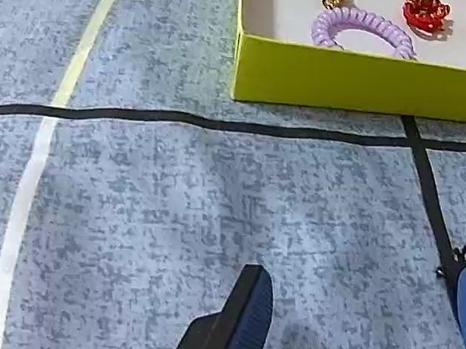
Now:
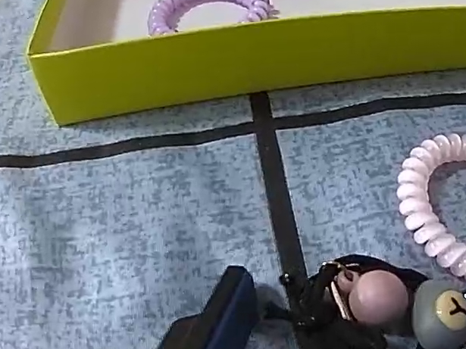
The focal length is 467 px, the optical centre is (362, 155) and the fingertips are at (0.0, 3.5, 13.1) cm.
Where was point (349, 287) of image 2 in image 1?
out of view
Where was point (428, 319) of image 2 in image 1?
out of view
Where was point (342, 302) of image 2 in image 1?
out of view
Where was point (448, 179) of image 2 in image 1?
out of view
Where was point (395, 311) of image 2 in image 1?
out of view
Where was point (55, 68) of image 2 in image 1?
[257, 50]
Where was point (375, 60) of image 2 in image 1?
out of view
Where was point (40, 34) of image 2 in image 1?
[243, 16]
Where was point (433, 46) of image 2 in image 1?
out of view
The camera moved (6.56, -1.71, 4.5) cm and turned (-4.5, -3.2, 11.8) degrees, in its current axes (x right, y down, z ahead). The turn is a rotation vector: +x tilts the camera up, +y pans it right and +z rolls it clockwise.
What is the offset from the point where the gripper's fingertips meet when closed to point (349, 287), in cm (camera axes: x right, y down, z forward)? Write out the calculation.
Match in image 1: out of view, so can't triangulate
Estimated depth: about 11.4 cm
Right of the camera = (x - centre x) * depth / focal length = (349 - 362) * 11.4 / 467 = -0.3 cm
Down from the camera = (y - centre y) * depth / focal length = (287 - 155) * 11.4 / 467 = 3.2 cm
Offset = (right, down, depth) - fingertips = (-0.3, 3.2, 11.4) - (0.0, 3.5, 13.1) = (-0.3, -0.3, -1.7) cm
Between the fingers? yes
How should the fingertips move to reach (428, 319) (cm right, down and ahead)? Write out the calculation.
Match in image 1: out of view, so can't triangulate
Estimated depth: about 11.1 cm
Right of the camera: about 1.7 cm
Down from the camera: about 4.1 cm
Offset = (right, down, depth) - fingertips = (1.7, 4.1, 11.1) - (0.0, 3.5, 13.1) = (1.7, 0.6, -2.0) cm
Between the fingers? yes
